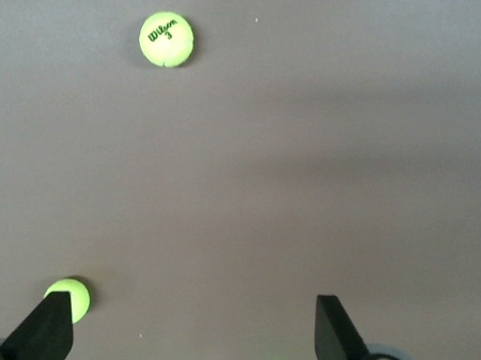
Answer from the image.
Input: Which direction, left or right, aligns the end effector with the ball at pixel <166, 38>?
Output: The answer is left.
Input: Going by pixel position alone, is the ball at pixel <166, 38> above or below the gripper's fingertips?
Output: The ball at pixel <166, 38> appears above the gripper's fingertips in the image.
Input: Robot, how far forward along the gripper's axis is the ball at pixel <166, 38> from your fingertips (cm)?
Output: 36 centimeters from the fingertips.
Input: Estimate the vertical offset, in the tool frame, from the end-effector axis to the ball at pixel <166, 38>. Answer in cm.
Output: Move the gripper 18 centimeters up.
